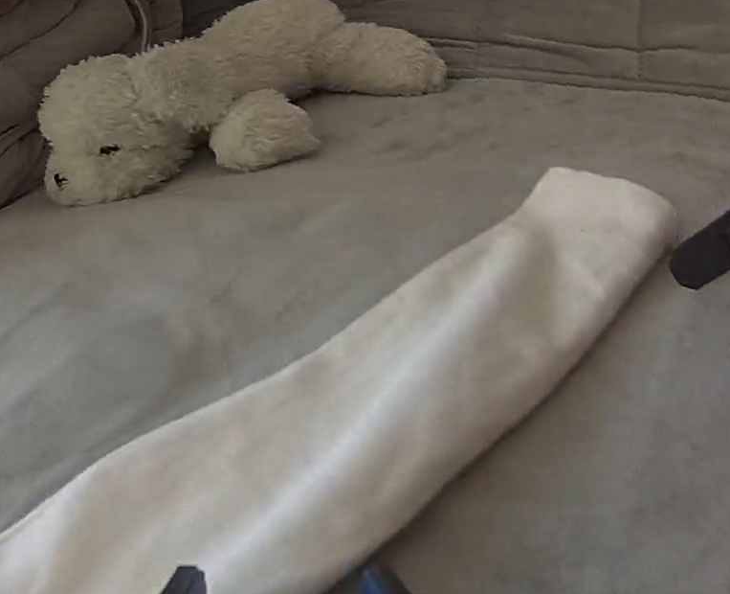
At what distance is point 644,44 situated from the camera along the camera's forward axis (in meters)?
0.543

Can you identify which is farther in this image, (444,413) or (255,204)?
(255,204)

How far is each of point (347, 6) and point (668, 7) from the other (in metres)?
0.321

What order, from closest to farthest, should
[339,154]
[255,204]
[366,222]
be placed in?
[366,222], [255,204], [339,154]

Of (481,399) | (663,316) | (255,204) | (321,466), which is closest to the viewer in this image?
(321,466)

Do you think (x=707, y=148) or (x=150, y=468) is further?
(x=707, y=148)

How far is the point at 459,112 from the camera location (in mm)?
531

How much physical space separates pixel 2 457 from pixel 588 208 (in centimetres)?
28.5

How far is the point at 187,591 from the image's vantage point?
0.394 ft

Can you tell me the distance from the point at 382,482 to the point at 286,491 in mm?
29

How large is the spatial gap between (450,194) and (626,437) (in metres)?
0.218

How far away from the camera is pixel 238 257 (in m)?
0.367

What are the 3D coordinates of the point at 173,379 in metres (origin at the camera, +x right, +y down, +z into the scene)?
(-0.077, 0.033, 0.280)

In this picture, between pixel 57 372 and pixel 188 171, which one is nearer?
pixel 57 372

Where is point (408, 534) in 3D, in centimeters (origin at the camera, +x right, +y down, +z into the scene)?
(1.3, 6.6, 19.4)

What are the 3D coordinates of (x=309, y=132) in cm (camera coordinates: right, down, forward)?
(-3.7, -11.7, 50.0)

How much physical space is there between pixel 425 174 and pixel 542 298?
6.83 inches

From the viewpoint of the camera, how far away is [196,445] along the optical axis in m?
0.239

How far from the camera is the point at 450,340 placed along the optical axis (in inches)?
10.11

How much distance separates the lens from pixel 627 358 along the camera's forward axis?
0.832 ft

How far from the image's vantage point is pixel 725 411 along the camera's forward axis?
0.718 ft

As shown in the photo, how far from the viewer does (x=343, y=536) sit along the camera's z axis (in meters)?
0.182

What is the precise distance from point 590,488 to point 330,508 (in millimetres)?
78
